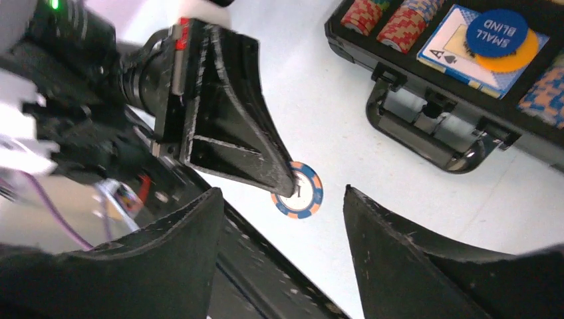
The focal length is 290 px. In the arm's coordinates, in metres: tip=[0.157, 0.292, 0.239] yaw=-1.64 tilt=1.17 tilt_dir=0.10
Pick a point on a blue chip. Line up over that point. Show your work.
Blue chip: pixel (498, 30)
Spot straight below the gripper: (354, 217)
Offset right in the image ≈ 0.157 m
Offset up in the image ≈ 0.166 m
Image right, in the arm's axes = (cos(yaw), sin(yaw)) = (cos(-1.64), sin(-1.64)) = (-0.069, -0.998)
Image up, in the arm's axes = (-sin(yaw), cos(yaw)) = (0.998, -0.069)
Move = offset right × image right + offset up × image up = 0.157 × (-0.069, -0.998) + 0.166 × (0.998, -0.069) = (0.155, -0.168) m
Target = tip + move = (0.157, 0.292) + (0.155, -0.168) = (0.312, 0.124) m
Length of the move = √(0.155² + (-0.168)²) = 0.229 m
Lined up before the move (within 0.02 m)? 0.229 ≥ 0.02, so no
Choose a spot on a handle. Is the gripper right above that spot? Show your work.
Handle: pixel (457, 162)
Spot straight below the gripper: (354, 217)
Offset right in the image ≈ 0.115 m
Offset up in the image ≈ 0.053 m
Image right, in the arm's axes = (cos(yaw), sin(yaw)) = (cos(-1.64), sin(-1.64)) = (-0.069, -0.998)
Image up, in the arm's axes = (-sin(yaw), cos(yaw)) = (0.998, -0.069)
Move = offset right × image right + offset up × image up = 0.115 × (-0.069, -0.998) + 0.053 × (0.998, -0.069) = (0.045, -0.118) m
Target = tip + move = (0.157, 0.292) + (0.045, -0.118) = (0.202, 0.174) m
Length of the move = √(0.045² + (-0.118)²) = 0.126 m
Lined up (within 0.02 m)? 0.126 ≥ 0.02, so no
